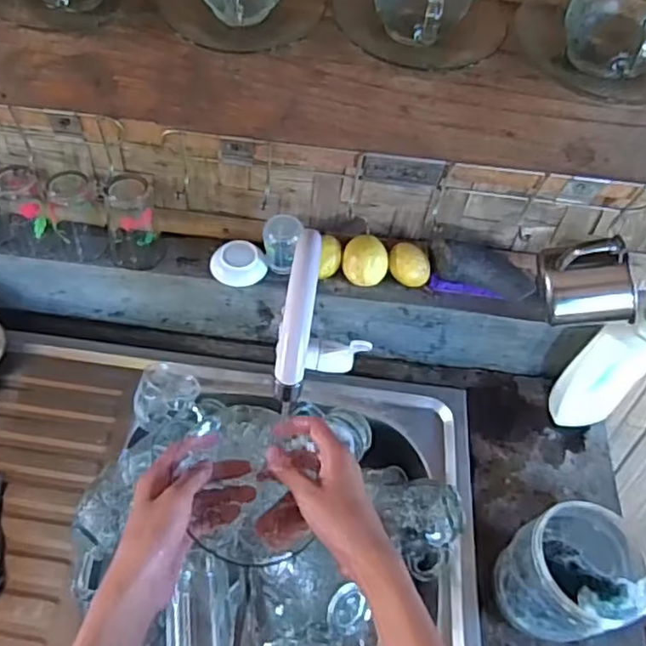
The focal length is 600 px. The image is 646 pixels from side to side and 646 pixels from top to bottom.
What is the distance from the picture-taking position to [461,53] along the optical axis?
46.3cm

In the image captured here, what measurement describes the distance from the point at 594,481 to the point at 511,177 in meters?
0.463

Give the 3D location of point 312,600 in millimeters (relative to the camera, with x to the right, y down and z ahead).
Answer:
(-16, 267, 626)

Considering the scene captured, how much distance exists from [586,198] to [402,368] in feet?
1.326

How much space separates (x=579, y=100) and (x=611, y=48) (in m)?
0.052

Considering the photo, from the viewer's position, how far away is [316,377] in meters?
0.800

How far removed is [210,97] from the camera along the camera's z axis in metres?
0.432

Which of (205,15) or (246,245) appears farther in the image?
(246,245)

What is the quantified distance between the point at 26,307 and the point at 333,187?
462mm

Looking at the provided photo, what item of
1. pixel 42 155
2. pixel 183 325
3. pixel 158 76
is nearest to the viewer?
pixel 158 76

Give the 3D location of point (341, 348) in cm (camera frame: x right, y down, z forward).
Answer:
(1.6, 2.3, 70.7)

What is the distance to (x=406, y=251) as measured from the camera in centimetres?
71.9

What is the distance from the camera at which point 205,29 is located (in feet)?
1.483

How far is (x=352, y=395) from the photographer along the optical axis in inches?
31.21

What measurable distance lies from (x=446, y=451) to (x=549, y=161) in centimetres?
42.8

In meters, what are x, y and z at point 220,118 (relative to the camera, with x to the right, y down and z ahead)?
(-0.077, -0.154, 0.424)

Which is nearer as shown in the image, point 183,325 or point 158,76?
point 158,76

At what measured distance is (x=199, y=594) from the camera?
0.641 metres

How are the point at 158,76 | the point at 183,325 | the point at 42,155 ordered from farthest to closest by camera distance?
the point at 183,325 > the point at 42,155 > the point at 158,76

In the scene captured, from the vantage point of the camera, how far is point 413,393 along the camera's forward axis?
80.3 centimetres

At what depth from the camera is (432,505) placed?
26.47 inches

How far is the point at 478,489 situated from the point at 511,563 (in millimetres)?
115

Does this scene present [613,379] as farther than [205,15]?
Yes
